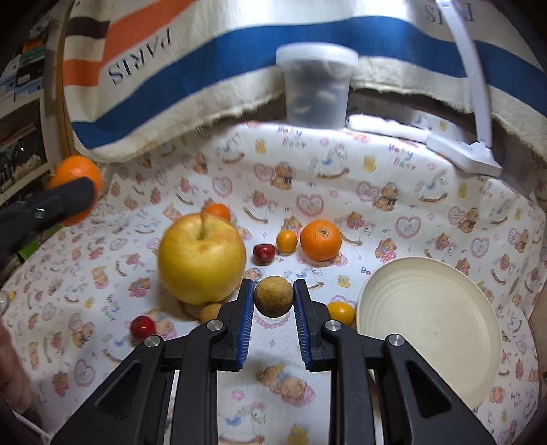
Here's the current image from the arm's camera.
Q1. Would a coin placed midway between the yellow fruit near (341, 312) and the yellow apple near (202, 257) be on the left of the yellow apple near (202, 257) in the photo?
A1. No

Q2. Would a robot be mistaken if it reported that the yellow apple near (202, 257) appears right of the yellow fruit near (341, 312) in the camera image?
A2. Yes

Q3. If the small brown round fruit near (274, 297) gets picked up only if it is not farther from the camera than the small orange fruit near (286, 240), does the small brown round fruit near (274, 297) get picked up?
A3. Yes

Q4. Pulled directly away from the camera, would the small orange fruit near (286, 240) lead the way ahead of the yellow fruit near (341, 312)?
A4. Yes

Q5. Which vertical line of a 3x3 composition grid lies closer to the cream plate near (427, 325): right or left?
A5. Right

